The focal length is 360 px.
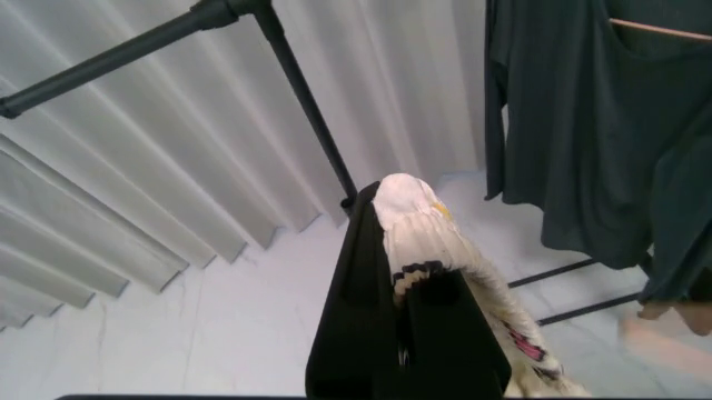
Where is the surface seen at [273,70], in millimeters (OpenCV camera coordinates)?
(-253, -411, 1126)

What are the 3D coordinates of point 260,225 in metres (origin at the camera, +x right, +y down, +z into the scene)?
(-0.419, 0.104, 1.626)

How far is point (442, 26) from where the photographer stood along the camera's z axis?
1093 millimetres

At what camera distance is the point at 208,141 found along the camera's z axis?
1281 millimetres

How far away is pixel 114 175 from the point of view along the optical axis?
4.195 ft

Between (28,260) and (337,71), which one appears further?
(28,260)

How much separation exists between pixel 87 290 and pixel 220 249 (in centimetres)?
73.9

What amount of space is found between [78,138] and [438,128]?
123.1 centimetres

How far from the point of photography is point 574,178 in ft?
2.413

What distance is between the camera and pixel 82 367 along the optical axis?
161.2cm

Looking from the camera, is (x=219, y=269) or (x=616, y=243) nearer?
(x=616, y=243)

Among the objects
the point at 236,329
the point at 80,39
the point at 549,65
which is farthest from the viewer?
the point at 236,329

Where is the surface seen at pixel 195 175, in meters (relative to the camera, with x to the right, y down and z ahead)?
(-0.586, -0.100, 1.328)

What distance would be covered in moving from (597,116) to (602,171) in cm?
12.3

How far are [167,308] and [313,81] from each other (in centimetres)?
124.2

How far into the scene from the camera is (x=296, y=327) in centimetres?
140.0

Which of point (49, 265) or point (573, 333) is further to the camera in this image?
point (49, 265)

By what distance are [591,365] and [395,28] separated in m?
1.129

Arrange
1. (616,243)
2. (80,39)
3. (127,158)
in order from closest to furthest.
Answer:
(616,243) < (80,39) < (127,158)

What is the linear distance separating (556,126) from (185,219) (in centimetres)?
135.6

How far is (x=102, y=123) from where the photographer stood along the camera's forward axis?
1.138m

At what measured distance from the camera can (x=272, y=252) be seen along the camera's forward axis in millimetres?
1647

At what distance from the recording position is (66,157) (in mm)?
1209
